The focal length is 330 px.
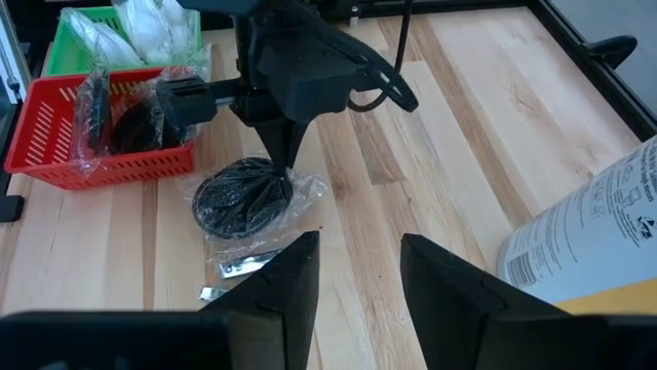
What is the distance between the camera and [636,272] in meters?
0.19

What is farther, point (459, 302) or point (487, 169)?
point (487, 169)

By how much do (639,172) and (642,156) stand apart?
0.01 meters

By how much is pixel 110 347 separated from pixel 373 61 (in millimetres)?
216

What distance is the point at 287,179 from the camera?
33.5 centimetres

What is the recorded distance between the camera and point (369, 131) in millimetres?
399

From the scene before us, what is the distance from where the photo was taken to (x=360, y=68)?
0.21m

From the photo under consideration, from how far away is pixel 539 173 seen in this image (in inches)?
15.13

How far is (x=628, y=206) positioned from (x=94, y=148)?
1.280 ft

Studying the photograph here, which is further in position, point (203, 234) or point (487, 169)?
point (487, 169)

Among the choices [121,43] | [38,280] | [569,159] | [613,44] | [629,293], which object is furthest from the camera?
[613,44]

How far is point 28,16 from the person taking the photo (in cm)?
40.5

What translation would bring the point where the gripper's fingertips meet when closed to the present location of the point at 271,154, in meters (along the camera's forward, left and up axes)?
(0.190, 0.063, 0.047)

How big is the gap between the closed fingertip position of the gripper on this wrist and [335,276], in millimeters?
210

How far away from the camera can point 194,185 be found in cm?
34.7

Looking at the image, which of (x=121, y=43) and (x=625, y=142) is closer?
(x=121, y=43)

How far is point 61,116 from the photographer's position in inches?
13.67

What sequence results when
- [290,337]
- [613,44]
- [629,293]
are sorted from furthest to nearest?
[613,44], [629,293], [290,337]

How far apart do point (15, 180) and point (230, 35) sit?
0.30 m

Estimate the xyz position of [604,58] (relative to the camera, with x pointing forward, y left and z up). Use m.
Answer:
(0.471, -0.392, 0.184)

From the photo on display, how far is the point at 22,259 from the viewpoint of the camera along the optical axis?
297mm

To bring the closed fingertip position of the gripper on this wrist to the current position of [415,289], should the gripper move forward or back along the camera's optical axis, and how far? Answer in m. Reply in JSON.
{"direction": "back", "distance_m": 0.019}

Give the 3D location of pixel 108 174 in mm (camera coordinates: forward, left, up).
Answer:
(315, 211, 12)

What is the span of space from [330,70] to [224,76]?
271mm

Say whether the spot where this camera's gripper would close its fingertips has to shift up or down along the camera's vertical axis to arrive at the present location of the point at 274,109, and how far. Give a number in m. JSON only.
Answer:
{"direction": "up", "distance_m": 0.080}

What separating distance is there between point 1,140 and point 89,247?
0.17 metres

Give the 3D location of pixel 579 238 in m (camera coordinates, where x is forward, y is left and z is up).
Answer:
(0.222, -0.168, -0.035)
